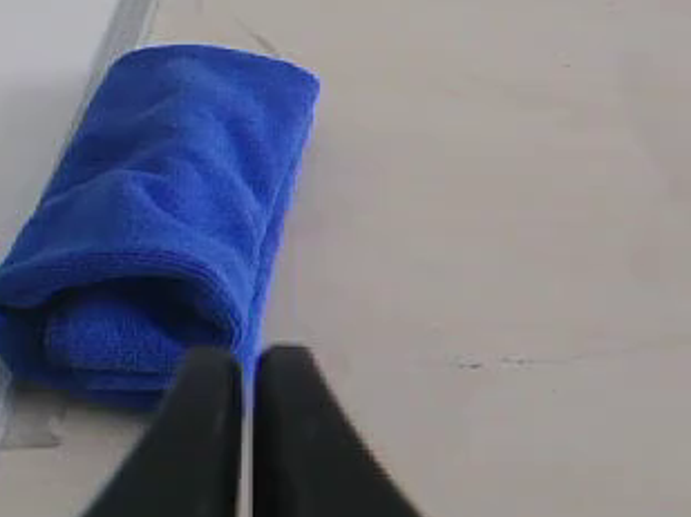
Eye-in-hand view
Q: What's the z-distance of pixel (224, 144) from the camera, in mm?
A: 366mm
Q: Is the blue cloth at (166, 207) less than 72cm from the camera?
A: Yes
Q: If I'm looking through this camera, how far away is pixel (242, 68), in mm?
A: 395mm
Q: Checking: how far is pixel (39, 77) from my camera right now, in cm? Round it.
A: 45cm
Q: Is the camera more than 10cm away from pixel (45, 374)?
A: Yes
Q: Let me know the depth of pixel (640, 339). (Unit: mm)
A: 371mm
